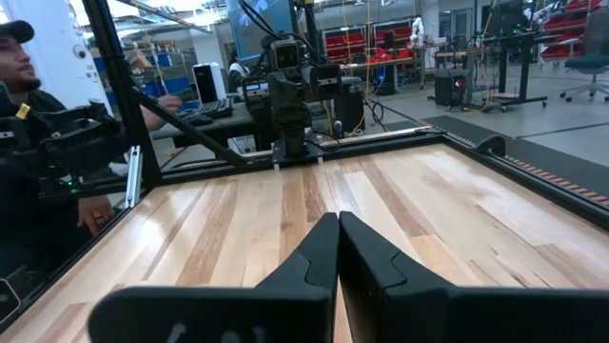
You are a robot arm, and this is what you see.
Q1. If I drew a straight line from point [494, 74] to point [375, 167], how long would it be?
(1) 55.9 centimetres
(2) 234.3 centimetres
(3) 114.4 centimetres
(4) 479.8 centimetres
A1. (4) 479.8 centimetres

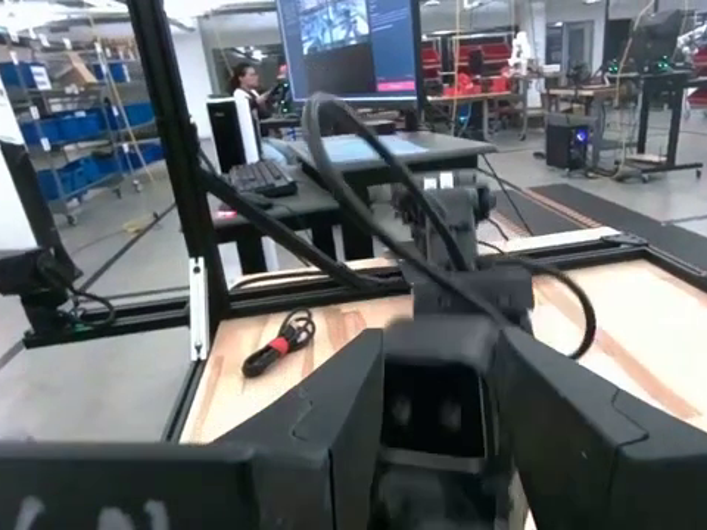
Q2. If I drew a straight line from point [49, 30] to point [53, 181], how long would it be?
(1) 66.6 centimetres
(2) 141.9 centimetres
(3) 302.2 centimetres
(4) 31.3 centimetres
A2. (2) 141.9 centimetres

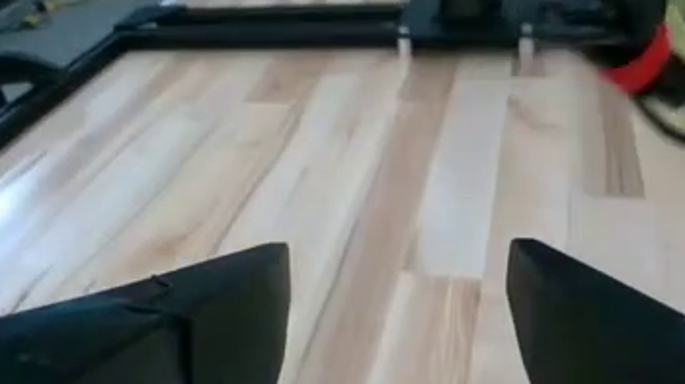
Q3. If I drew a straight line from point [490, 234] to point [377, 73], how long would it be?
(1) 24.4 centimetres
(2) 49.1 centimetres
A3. (1) 24.4 centimetres

